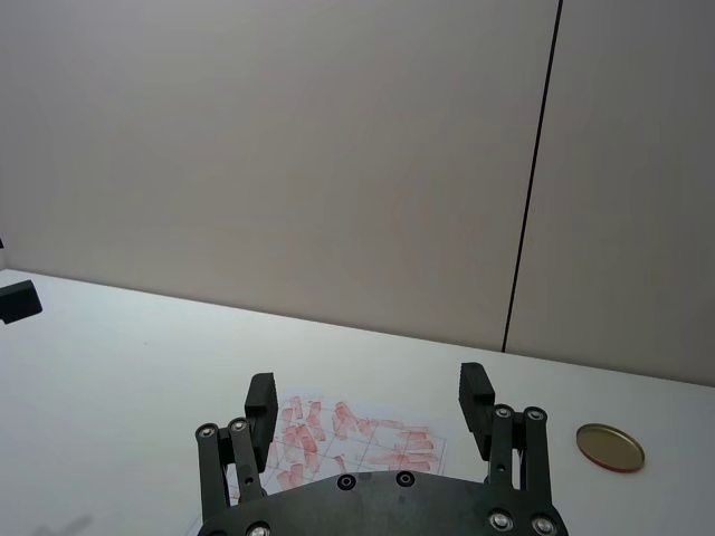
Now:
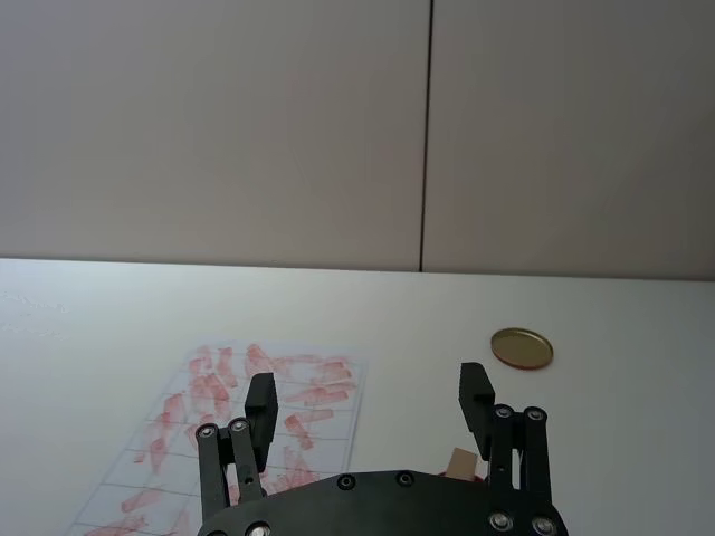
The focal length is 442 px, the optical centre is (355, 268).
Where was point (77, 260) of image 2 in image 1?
[187, 300]
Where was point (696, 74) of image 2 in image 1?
out of view
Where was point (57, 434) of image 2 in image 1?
[166, 458]
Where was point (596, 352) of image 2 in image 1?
[694, 465]
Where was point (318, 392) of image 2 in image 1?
[401, 459]
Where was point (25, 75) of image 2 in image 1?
[181, 144]
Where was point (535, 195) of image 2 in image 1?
[630, 293]
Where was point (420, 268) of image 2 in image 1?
[503, 349]
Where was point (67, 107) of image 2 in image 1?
[208, 171]
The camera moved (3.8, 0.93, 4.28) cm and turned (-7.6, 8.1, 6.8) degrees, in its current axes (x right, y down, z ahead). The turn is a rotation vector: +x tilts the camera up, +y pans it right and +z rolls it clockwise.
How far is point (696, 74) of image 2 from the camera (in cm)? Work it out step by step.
Same point in image 1: out of view, so can't triangulate
Depth by eye ≈ 46.2 cm
